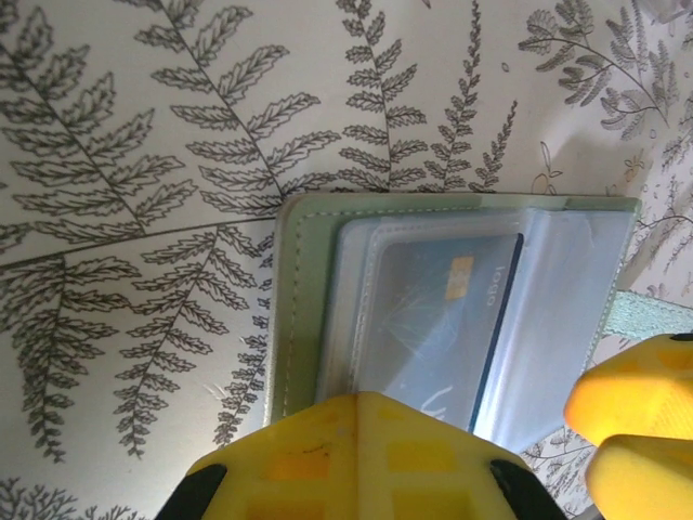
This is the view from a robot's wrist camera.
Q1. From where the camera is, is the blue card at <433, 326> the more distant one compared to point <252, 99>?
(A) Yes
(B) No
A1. A

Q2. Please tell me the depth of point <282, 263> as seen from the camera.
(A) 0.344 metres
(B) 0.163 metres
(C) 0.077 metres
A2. C

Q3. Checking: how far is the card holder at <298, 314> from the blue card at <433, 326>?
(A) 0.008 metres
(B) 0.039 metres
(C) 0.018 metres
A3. B

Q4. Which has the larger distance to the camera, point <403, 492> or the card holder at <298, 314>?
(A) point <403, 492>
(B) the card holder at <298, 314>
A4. B

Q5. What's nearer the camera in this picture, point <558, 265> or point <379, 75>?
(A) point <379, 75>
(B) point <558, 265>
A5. A

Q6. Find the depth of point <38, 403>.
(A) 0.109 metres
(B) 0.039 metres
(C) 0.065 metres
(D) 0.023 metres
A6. C

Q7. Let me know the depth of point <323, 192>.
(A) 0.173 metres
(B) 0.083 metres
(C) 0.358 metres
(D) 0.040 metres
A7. B

